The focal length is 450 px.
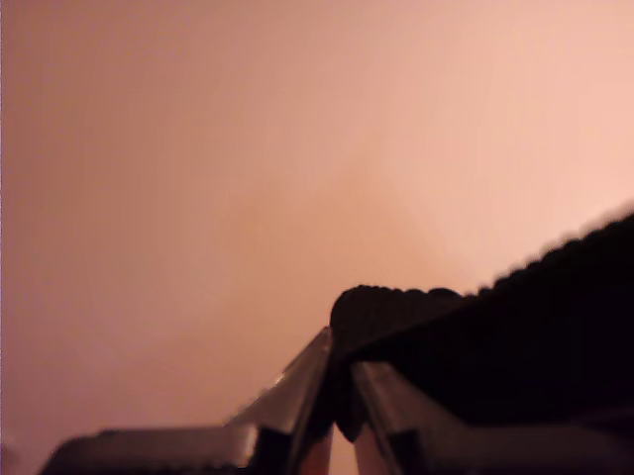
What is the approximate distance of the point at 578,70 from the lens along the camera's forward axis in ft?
1.605

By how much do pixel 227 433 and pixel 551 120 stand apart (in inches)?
20.87

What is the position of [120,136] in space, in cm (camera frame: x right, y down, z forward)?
(-20.1, -10.7, 43.6)

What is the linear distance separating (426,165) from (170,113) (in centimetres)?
26.6

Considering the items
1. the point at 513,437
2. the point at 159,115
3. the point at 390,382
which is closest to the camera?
the point at 513,437

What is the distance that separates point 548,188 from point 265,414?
49.9 cm

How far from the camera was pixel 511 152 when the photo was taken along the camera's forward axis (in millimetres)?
491

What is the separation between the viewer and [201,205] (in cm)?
44.9

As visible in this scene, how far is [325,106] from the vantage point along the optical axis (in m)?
0.462

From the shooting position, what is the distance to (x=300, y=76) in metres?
0.456

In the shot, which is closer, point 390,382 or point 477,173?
point 390,382

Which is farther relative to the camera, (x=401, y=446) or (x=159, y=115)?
(x=159, y=115)

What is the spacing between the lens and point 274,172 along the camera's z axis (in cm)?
45.7

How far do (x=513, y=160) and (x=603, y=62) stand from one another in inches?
5.72

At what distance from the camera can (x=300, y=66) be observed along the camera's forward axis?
1.492 feet

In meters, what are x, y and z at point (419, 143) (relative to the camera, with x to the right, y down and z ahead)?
(0.097, -0.110, 0.477)

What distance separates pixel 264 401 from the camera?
8.9cm
